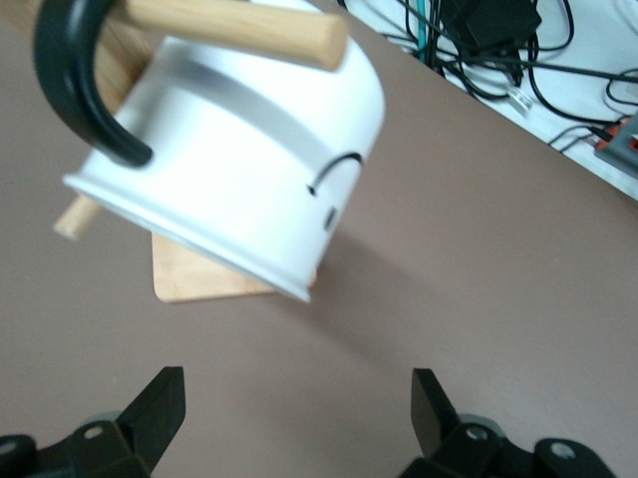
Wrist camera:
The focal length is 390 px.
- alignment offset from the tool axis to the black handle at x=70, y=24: left by 4.3cm / up by 11.6cm
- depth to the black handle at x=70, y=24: 8.1cm
